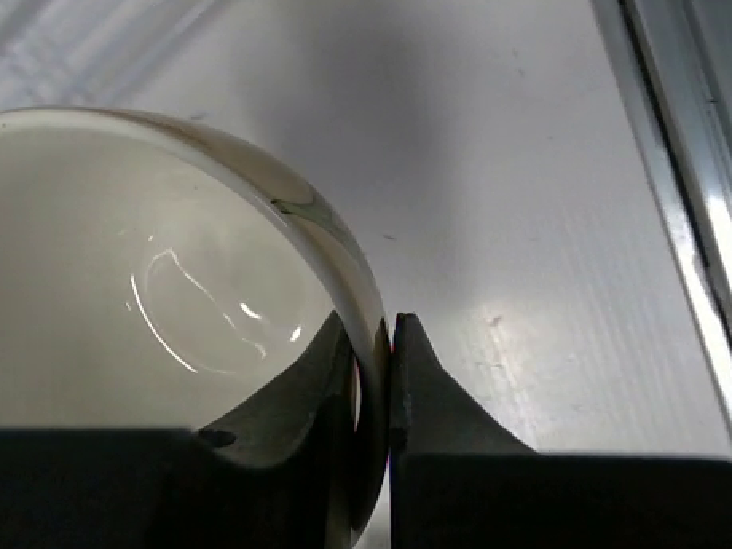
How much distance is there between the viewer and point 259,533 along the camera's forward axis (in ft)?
0.16

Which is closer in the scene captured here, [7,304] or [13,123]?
[13,123]

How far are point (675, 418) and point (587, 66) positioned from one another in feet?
0.48

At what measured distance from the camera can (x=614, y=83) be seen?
23.6 cm

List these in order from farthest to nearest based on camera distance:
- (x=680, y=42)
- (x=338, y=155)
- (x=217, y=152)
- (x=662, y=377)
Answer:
(x=338, y=155)
(x=662, y=377)
(x=680, y=42)
(x=217, y=152)

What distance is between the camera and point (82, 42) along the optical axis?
12.19 inches

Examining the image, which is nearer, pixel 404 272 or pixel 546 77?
pixel 546 77

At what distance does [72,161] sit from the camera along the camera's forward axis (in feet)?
0.49

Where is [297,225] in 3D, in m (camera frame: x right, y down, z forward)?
(-0.012, -0.009, 0.114)

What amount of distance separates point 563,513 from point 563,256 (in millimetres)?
234

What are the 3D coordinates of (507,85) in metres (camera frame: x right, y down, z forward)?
(0.058, -0.077, 0.249)

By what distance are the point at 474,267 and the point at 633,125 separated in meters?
0.09

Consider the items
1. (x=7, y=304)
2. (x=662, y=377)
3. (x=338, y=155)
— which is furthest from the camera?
(x=338, y=155)

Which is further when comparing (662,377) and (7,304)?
(662,377)

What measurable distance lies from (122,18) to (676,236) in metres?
0.27

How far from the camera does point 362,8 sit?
262 millimetres

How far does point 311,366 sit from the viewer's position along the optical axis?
0.353ft

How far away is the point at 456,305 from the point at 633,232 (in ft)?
0.26

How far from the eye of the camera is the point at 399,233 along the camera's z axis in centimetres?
27.4

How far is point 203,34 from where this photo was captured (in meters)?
0.29

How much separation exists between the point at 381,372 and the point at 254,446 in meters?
0.03

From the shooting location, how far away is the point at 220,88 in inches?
11.41

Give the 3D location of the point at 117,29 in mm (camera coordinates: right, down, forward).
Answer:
(-119, -118, 302)
